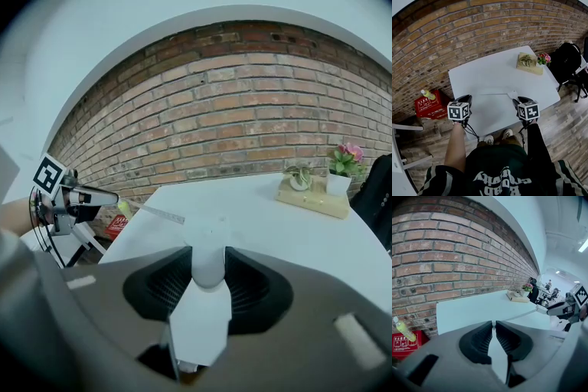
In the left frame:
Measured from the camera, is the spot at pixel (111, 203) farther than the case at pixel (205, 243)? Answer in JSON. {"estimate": true}
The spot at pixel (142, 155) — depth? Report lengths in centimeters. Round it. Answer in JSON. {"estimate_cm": 59}
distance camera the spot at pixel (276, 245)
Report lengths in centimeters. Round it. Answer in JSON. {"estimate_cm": 21}
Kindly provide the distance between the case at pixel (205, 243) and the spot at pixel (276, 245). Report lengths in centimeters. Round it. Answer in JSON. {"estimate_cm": 21}
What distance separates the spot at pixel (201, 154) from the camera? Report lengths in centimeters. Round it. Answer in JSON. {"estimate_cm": 52}
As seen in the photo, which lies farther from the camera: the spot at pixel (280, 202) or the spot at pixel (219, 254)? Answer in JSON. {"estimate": "spot at pixel (280, 202)"}
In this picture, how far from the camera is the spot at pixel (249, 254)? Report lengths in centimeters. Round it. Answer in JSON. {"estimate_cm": 8}
